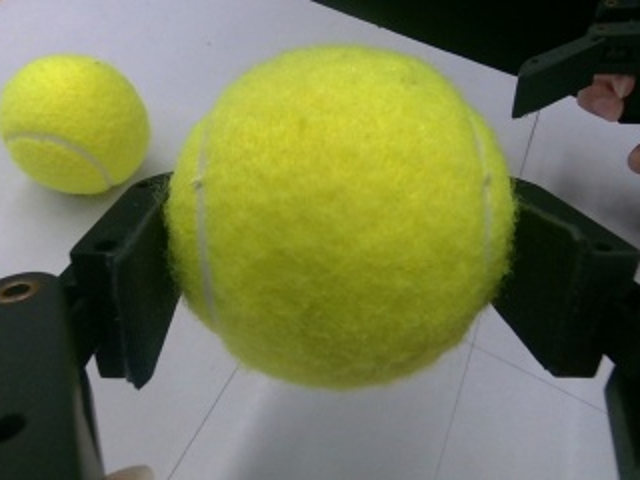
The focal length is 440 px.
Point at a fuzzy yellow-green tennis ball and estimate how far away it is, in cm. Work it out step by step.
Position in the image: (73, 119)
Edge pixels: (74, 57), (74, 193)
Span in the image = 193 − 57 = 136 px
Physical span ≈ 6.2 cm
Distance = focal length × physical span ÷ span in the image = 440 × 6.2 ÷ 136 = 20.1 cm
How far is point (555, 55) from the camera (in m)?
0.187
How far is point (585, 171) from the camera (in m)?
0.297
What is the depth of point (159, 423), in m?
0.172
